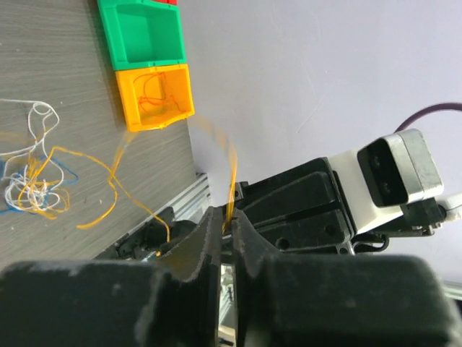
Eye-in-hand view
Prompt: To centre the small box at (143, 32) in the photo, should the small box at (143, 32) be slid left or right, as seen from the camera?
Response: right

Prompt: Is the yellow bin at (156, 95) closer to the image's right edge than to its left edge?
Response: no

